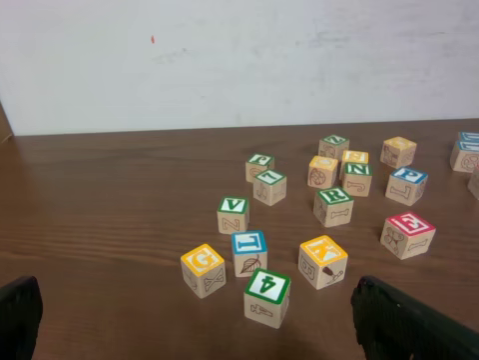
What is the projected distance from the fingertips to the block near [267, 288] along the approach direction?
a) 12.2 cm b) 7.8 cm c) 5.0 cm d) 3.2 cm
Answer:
a
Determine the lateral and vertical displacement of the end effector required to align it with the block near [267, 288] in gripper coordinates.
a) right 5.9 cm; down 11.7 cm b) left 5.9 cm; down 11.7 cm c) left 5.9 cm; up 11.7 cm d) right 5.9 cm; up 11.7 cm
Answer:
a
